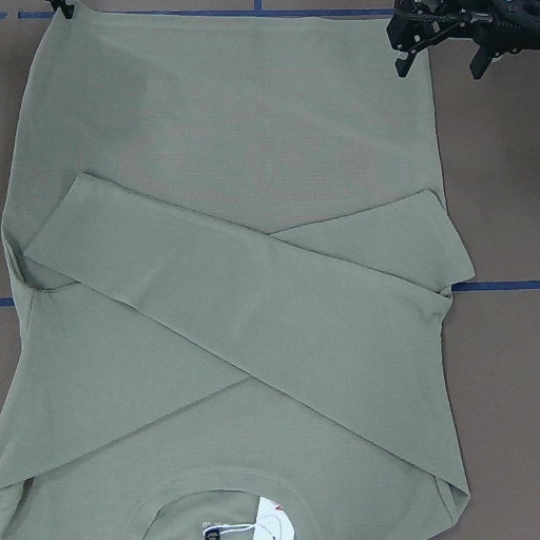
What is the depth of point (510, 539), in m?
0.740
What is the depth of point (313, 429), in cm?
77.5
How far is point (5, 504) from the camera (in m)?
0.711
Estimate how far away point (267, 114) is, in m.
0.925
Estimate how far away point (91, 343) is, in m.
0.800
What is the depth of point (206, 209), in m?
0.876
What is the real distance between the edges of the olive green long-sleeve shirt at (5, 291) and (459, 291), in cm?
51.0
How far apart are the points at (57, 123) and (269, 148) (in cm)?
26.7
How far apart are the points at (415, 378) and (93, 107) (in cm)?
51.7
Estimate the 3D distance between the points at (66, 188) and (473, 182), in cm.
49.7
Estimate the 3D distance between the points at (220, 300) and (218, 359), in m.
0.067
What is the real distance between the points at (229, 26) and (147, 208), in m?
0.281
